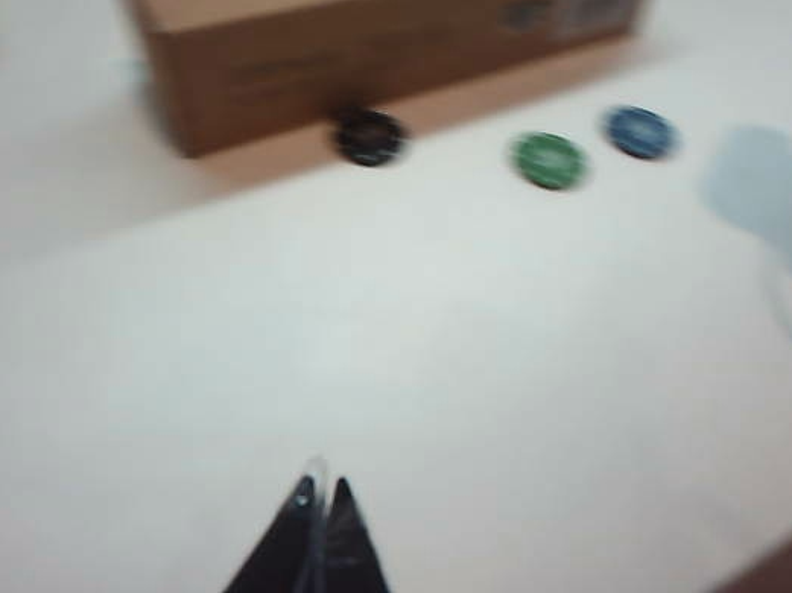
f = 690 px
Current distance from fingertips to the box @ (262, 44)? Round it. 24 cm.
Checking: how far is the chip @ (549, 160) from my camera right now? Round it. 35 cm.
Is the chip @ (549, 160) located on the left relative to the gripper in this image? No.
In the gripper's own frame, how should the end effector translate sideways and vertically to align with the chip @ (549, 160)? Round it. 9 cm to the right; 6 cm down.
